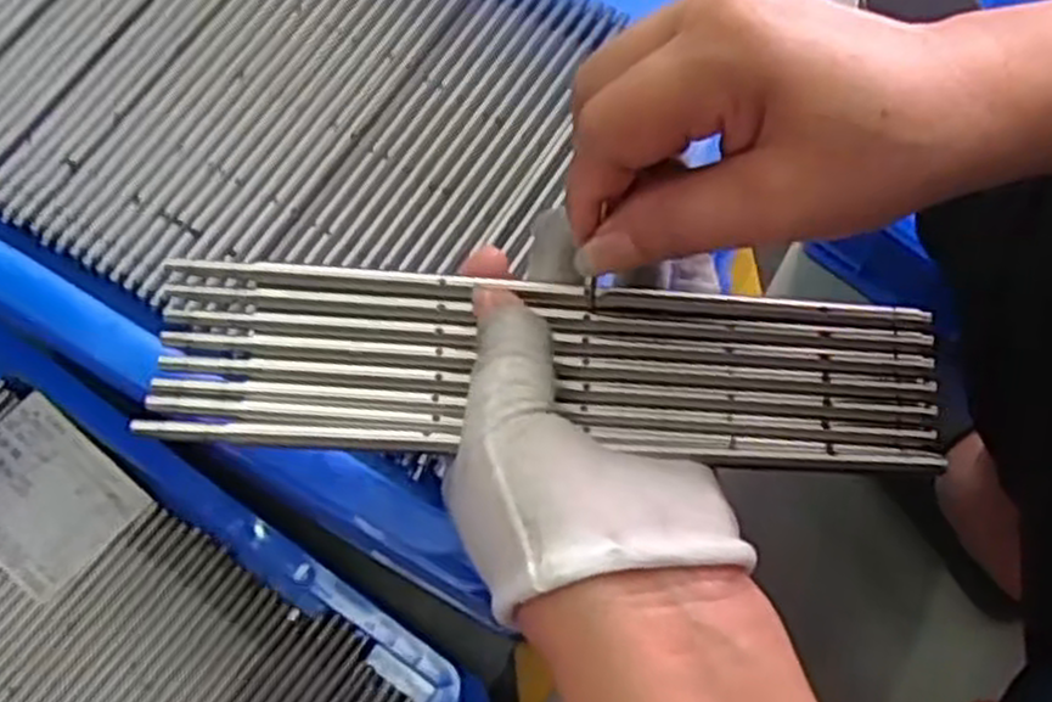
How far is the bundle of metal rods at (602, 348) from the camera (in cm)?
30.8
